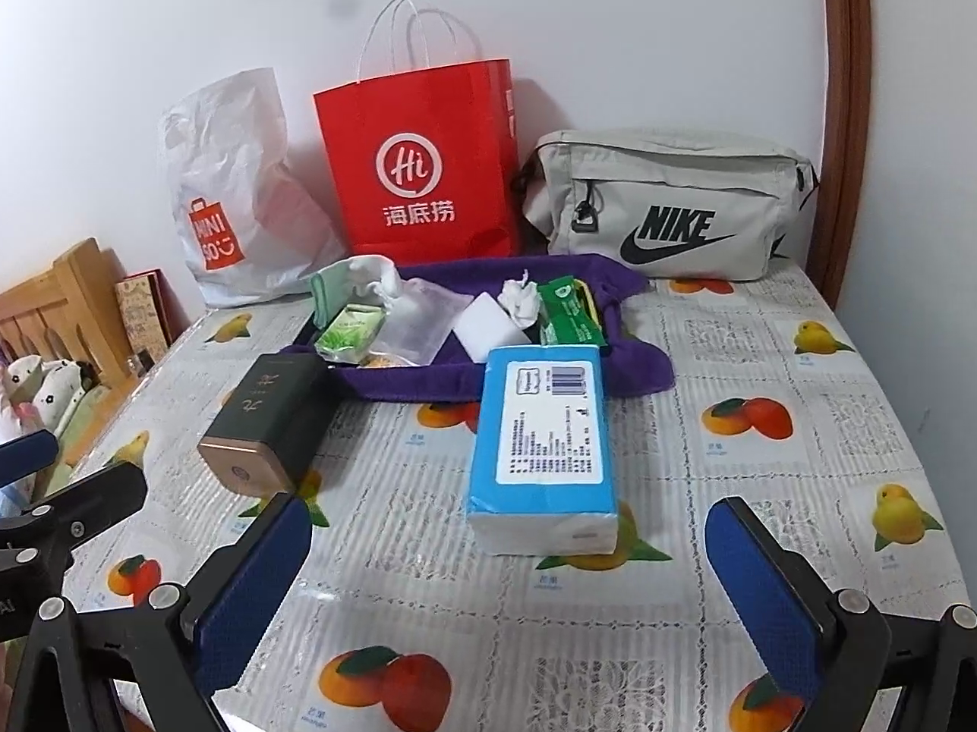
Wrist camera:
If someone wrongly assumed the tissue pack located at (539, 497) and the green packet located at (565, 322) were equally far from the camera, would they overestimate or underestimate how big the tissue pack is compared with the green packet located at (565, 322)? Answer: overestimate
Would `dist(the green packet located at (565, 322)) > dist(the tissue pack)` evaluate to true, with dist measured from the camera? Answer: yes
